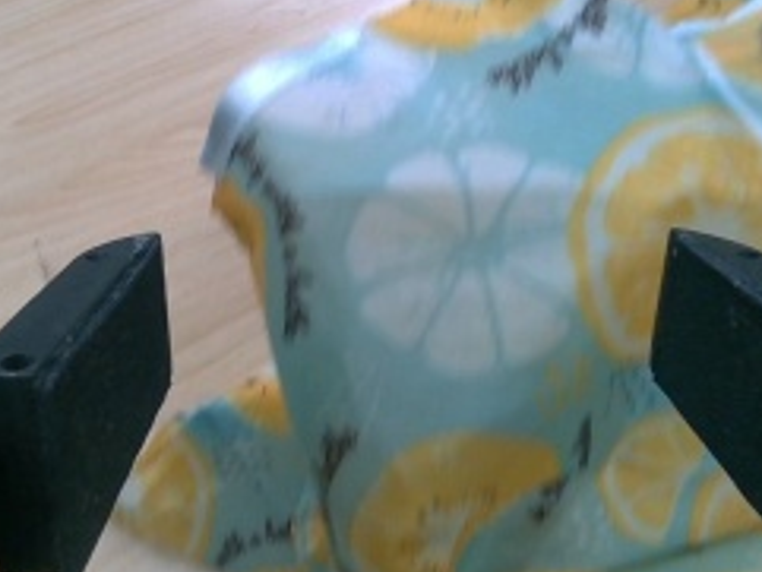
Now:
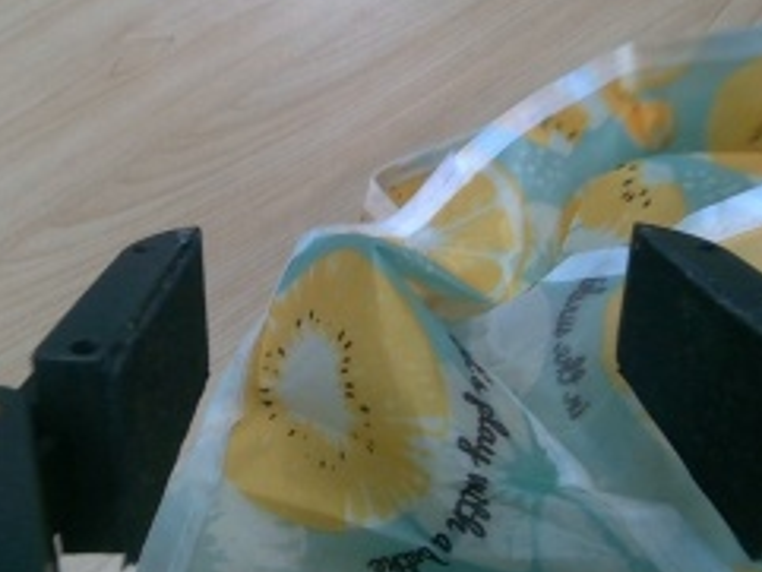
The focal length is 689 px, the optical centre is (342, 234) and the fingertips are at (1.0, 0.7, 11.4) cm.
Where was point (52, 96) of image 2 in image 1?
[203, 43]
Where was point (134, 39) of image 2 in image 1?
[273, 10]
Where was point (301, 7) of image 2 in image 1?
out of view
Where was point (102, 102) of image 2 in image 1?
[244, 49]
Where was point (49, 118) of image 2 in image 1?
[199, 57]
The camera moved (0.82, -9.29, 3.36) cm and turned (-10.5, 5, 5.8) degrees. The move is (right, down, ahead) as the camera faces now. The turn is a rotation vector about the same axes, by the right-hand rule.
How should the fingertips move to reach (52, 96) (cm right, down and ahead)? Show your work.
Match in image 1: (203, 43)
Lens distortion: small
With the camera's turn undone = (203, 43) rotated by (10.5, -5, -5.8) degrees = (99, -88)
Disparity in y = -88 - 96 = -184 px
Pixels from centre = -88 - 234 = -322 px
Depth = (focal length * move down - pixels from centre * move ahead) / disparity = (689 * (-9.29) - (-322) * 3.36) / (-184) = (-6400.81 - (-1081.92)) / (-184) = -5318.89 / (-184) = 28.9 cm
Right of the camera = (x - centre x) * depth / focal length = (52 - 342) * 28.9 / 689 = -12.2 cm
Down from the camera = (y - centre y) * depth / focal length = (96 - 234) * 28.9 / 689 = -5.8 cm
From the fingertips = (right, down, depth) - fingertips = (-12.2, -5.8, 28.9) - (1.0, 0.7, 11.4) = (-13.2, -6.5, 17.5) cm
Would closing now pinch that exact spot? no
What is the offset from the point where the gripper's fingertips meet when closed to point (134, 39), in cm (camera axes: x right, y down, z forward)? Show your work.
Match in image 1: (273, 10)
Lens distortion: small
With the camera's turn undone = (273, 10) rotated by (10.5, -5, -5.8) degrees = (172, -132)
Disparity in y = -132 - 39 = -171 px
Pixels from centre = -132 - 234 = -366 px
Depth = (focal length * move down - pixels from centre * move ahead) / disparity = (689 * (-9.29) - (-366) * 3.36) / (-171) = (-6400.81 - (-1229.76)) / (-171) = -5171.05 / (-171) = 30.2 cm
Right of the camera = (x - centre x) * depth / focal length = (134 - 342) * 30.2 / 689 = -9.1 cm
Down from the camera = (y - centre y) * depth / focal length = (39 - 234) * 30.2 / 689 = -8.5 cm
From the fingertips = (right, down, depth) - fingertips = (-9.1, -8.5, 30.2) - (1.0, 0.7, 11.4) = (-10.1, -9.2, 18.8) cm
Would closing now pinch that exact spot? no
